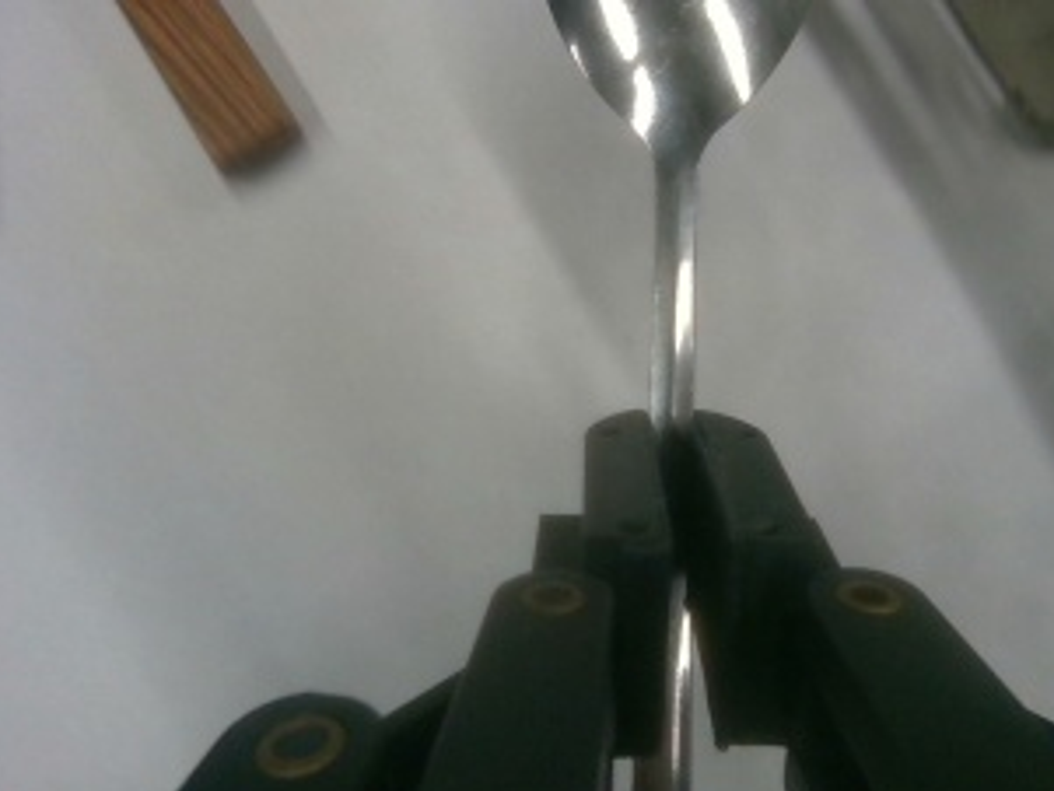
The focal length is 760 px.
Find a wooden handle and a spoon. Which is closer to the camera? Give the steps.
Wooden handle: at (211, 75), depth ≈ 13.6 cm
Spoon: at (677, 57), depth ≈ 7.8 cm
Depths: 7.8 < 13.6
Answer: spoon
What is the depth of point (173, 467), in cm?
14.6
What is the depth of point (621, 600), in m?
0.073
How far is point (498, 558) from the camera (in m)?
0.145
